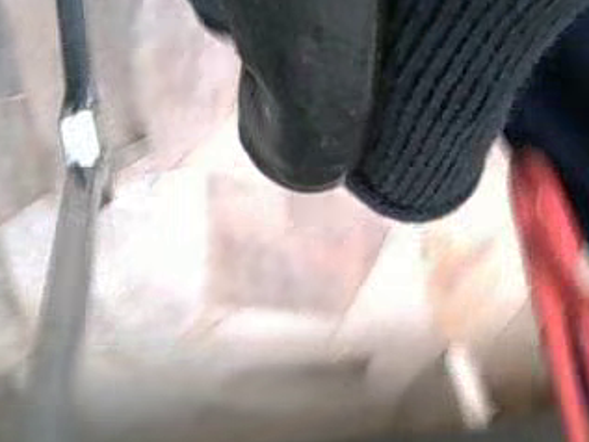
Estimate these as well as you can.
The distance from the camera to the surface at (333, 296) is 113.6 cm.
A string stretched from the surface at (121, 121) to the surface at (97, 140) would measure 26.4 cm.
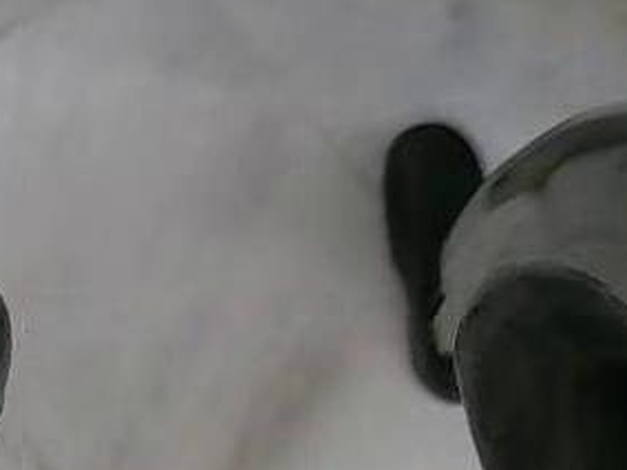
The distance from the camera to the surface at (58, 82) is 58.8 cm.
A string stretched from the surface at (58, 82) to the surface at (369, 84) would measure 20.8 cm.
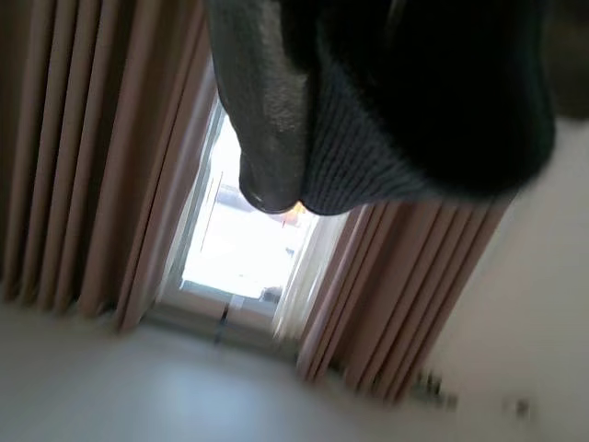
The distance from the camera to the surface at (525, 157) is 6.0 cm.
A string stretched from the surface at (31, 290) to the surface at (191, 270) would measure 48.6 cm.
